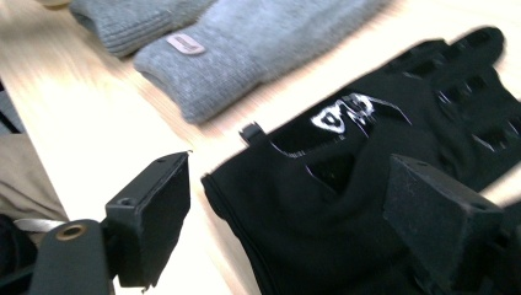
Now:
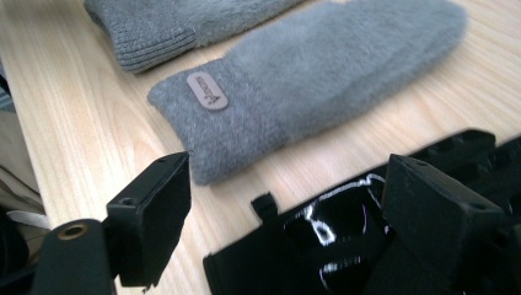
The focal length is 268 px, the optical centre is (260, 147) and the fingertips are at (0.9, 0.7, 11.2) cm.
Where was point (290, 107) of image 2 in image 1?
[260, 43]
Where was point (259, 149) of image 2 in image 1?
[239, 82]
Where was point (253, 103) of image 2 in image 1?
[228, 48]
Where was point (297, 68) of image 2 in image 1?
[261, 14]
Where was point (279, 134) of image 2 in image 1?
[255, 68]
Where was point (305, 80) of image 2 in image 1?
[270, 22]
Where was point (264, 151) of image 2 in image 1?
[244, 85]
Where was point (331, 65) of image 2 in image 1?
[290, 7]
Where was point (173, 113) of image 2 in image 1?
[157, 63]
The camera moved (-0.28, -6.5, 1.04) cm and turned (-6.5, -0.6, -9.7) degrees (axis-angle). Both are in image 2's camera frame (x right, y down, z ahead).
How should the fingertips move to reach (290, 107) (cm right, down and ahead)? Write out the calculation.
Match in image 1: (260, 43)
Lens distortion: small
With the camera's turn undone = (260, 43) rotated by (6.5, 0.6, 9.7) degrees = (284, 8)
Shift in y = 8 - 107 = -99 px
Pixels from centre = 8 - 147 = -139 px
Depth = (focal length * move down - pixels from centre * move ahead) / shift = (268 * (-6.5) - (-139) * 1.04) / (-99) = (-1742 - (-144.56)) / (-99) = -1597.44 / (-99) = 16.1 cm
Right of the camera = (x - centre x) * depth / focal length = (290 - 260) * 16.1 / 268 = 1.8 cm
Down from the camera = (y - centre y) * depth / focal length = (107 - 147) * 16.1 / 268 = -2.4 cm
From the fingertips = (right, down, depth) - fingertips = (1.8, -2.4, 16.1) - (0.9, 0.7, 11.2) = (0.9, -3.1, 4.9) cm
Is that point where the fingertips would close? no
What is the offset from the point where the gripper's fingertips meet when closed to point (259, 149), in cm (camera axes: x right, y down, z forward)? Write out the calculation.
Match in image 1: (239, 82)
Lens distortion: small
With the camera's turn undone = (239, 82) rotated by (6.5, 0.6, 9.7) degrees = (255, 46)
Shift in y = 46 - 149 = -103 px
Pixels from centre = 46 - 147 = -101 px
Depth = (focal length * move down - pixels from centre * move ahead) / shift = (268 * (-6.5) - (-101) * 1.04) / (-103) = (-1742 - (-105.04)) / (-103) = -1636.96 / (-103) = 15.9 cm
Right of the camera = (x - centre x) * depth / focal length = (259 - 260) * 15.9 / 268 = -0.1 cm
Down from the camera = (y - centre y) * depth / focal length = (149 - 147) * 15.9 / 268 = 0.1 cm
From the fingertips = (right, down, depth) - fingertips = (-0.1, 0.1, 15.9) - (0.9, 0.7, 11.2) = (-1.0, -0.6, 4.7) cm
Is that point where the fingertips would close? no
